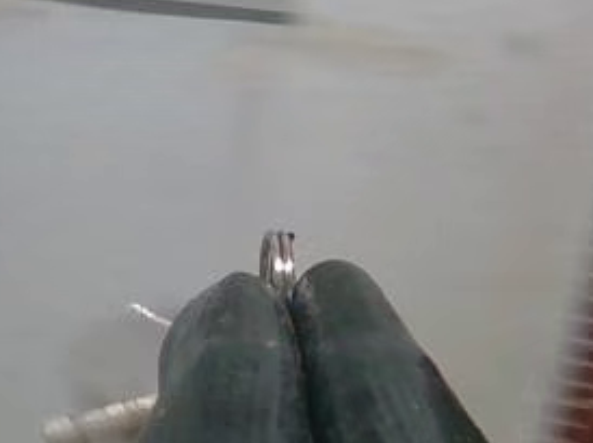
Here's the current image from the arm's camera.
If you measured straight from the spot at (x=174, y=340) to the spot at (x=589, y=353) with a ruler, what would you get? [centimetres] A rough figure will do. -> 73
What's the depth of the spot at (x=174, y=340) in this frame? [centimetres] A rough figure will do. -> 8
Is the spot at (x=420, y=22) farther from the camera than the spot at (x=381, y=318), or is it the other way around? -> spot at (x=420, y=22)
